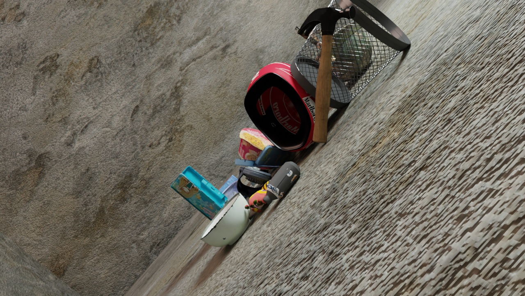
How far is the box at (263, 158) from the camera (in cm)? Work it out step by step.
Opposite edges: (235, 159), (288, 159)
Actual size across the view ~ 15.3 cm
Size in the image = 288 - 235 = 53 px
Focal length ~ 380 px
Distance from the camera = focal length * actual size / size in the image = 380 * 15.3 / 53 = 109.7 cm
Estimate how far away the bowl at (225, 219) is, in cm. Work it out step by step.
Opposite edges: (247, 201), (208, 244)
Actual size across the view ~ 14.8 cm
Size in the image = sqrt((247 - 208)**2 + (244 - 201)**2) = 58 px
Distance from the camera = focal length * actual size / size in the image = 380 * 14.8 / 58 = 97.0 cm
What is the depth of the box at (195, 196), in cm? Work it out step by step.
Opposite edges: (178, 174), (220, 209)
Actual size across the view ~ 17.6 cm
Size in the image = sqrt((220 - 178)**2 + (209 - 174)**2) = 55 px
Distance from the camera = focal length * actual size / size in the image = 380 * 17.6 / 55 = 121.6 cm
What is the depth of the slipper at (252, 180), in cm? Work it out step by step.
Opposite edges: (237, 178), (271, 178)
Actual size across the view ~ 9.6 cm
Size in the image = 271 - 237 = 34 px
Distance from the camera = focal length * actual size / size in the image = 380 * 9.6 / 34 = 107.3 cm
